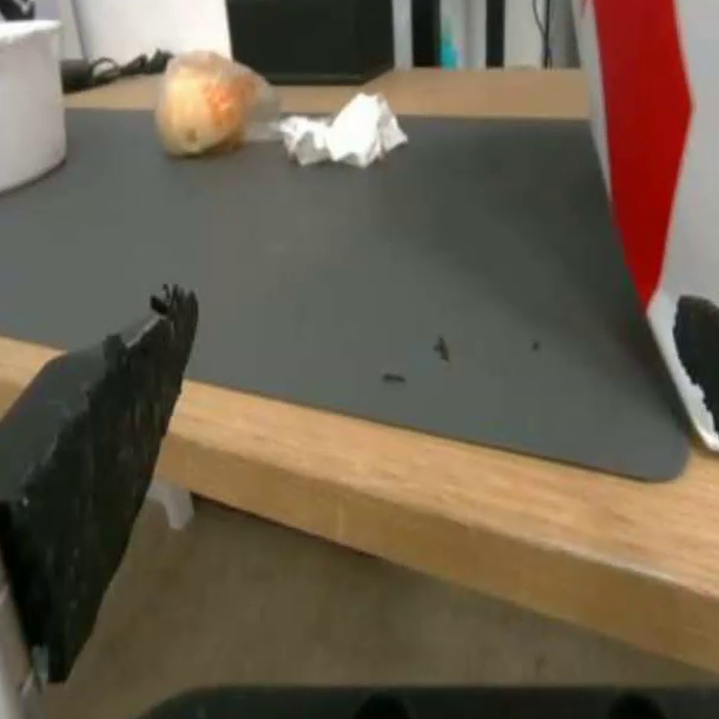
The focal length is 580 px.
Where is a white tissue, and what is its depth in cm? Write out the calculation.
Position in the image: (362, 133)
Endpoints: (289, 154), (395, 119)
Size in pixels = sqrt((395 - 289)**2 + (154 - 119)**2) = 112 px
True size ~ 9.8 cm
Depth = focal length * true size / size in pixels = 580 * 9.8 / 112 = 50.8 cm
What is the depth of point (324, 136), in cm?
47.7
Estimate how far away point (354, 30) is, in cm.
73.6
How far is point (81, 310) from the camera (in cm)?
31.8
